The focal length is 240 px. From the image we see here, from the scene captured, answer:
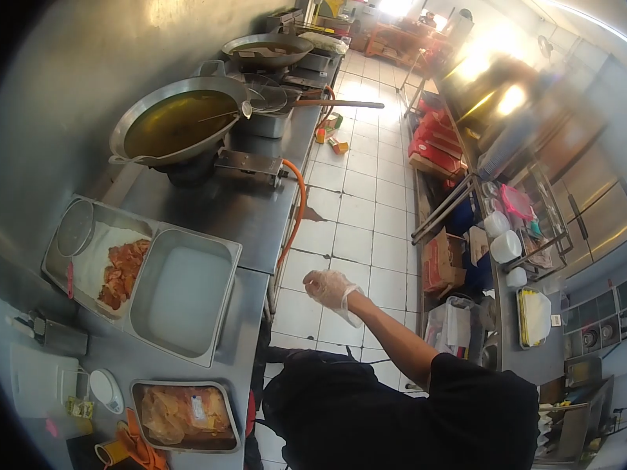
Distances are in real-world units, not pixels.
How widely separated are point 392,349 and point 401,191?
190.5cm

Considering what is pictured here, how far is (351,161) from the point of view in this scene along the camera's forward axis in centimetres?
221.7

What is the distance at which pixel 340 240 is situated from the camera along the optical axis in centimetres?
179.2

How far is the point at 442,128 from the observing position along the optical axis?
2096mm

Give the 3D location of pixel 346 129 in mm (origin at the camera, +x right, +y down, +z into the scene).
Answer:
(349, -1174, 2468)

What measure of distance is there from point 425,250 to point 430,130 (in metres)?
1.284

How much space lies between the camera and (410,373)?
39.3cm

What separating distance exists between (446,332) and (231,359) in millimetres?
1129

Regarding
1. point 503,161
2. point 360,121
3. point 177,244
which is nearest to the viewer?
point 177,244

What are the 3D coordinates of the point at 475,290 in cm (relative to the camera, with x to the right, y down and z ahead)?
(135.8, 48.4, 166.6)

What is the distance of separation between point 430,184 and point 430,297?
1.206 meters

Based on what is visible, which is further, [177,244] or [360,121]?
[360,121]

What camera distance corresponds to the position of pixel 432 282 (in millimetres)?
1423

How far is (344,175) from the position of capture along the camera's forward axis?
6.935 ft

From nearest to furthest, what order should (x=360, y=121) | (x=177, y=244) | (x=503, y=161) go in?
(x=177, y=244), (x=503, y=161), (x=360, y=121)

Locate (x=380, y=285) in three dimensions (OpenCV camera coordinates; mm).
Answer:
(481, 368, 1677)

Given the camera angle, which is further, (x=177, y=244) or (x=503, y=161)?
(x=503, y=161)

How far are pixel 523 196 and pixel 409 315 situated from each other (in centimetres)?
112.6

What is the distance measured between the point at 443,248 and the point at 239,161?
125.9 centimetres

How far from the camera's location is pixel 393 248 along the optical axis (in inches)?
71.71

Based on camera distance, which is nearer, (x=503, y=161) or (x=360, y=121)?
(x=503, y=161)

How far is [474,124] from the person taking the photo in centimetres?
137.1

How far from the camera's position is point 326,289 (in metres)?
0.503
